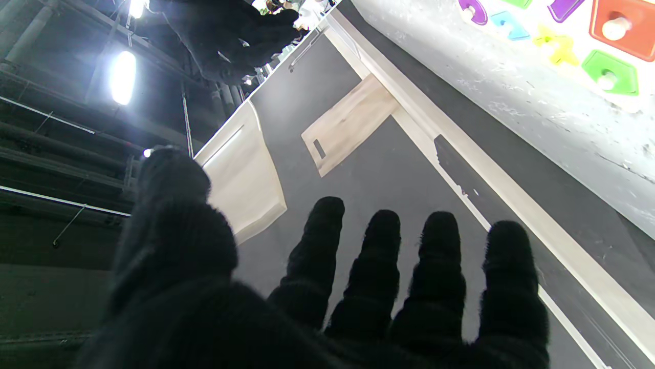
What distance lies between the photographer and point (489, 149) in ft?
1.876

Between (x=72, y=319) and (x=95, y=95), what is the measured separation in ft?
6.252

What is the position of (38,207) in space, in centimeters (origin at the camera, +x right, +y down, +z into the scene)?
(-212.9, 20.0, 200.7)

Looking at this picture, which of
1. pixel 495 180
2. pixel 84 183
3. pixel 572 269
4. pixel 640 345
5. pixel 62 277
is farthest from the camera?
pixel 84 183

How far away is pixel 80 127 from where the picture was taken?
7.907 feet

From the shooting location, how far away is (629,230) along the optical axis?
0.399 m

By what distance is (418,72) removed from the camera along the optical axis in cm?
73.9

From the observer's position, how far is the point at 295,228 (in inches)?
33.66

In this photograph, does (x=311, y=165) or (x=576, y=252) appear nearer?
(x=576, y=252)

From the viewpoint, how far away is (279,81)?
1.148 m

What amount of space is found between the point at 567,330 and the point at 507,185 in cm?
24.5

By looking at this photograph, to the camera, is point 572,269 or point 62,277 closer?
point 572,269

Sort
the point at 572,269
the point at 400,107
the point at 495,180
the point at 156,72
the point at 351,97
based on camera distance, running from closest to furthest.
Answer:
the point at 572,269, the point at 495,180, the point at 400,107, the point at 351,97, the point at 156,72

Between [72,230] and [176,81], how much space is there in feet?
6.180

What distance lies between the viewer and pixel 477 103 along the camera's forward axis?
60.9cm

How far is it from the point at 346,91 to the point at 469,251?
0.584 meters

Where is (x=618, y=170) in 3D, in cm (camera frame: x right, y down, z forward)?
(35.4, -1.1, 33.6)

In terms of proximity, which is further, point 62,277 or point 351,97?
point 62,277

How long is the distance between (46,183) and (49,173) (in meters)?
0.079

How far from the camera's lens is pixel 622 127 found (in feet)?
0.892

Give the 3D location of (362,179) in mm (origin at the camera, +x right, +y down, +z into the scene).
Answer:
(89, -5, 755)

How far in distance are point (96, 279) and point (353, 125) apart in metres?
2.423

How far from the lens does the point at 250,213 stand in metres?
1.021
